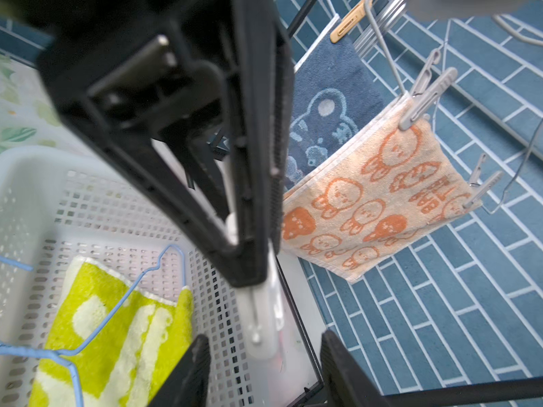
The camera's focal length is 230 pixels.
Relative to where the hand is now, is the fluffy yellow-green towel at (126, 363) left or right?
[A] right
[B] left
B
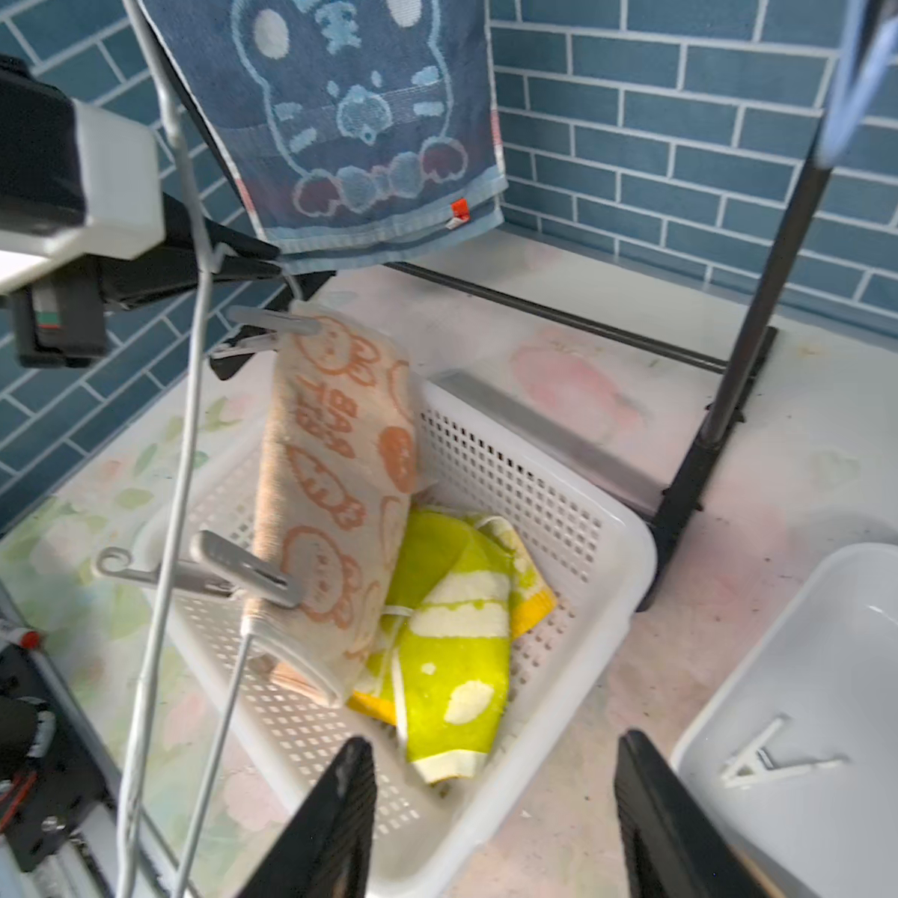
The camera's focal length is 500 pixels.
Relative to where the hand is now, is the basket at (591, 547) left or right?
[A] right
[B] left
A
